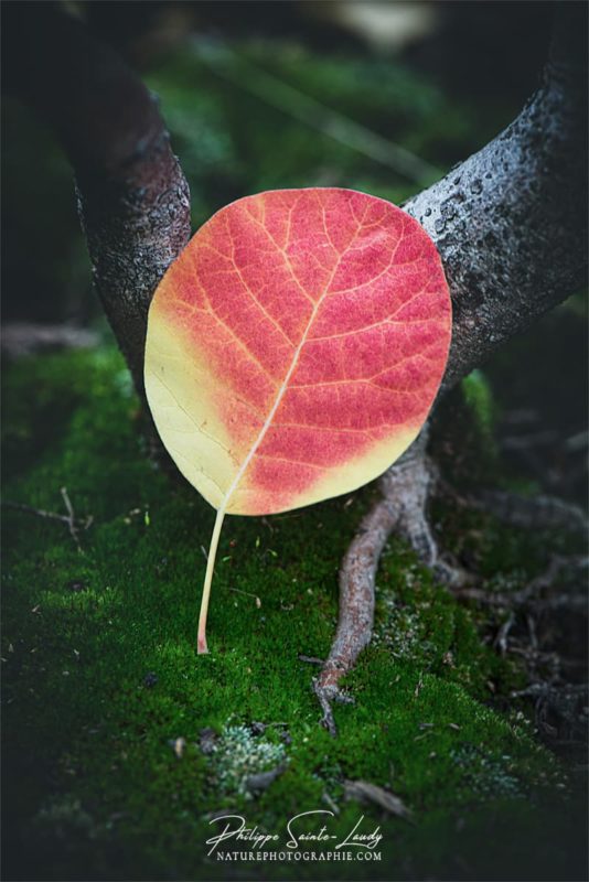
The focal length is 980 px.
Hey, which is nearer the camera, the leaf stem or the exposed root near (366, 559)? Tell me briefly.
The leaf stem is in front.
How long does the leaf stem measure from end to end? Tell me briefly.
About 1.1 inches.
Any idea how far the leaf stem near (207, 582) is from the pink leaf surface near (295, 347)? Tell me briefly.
I get 1.8 inches.
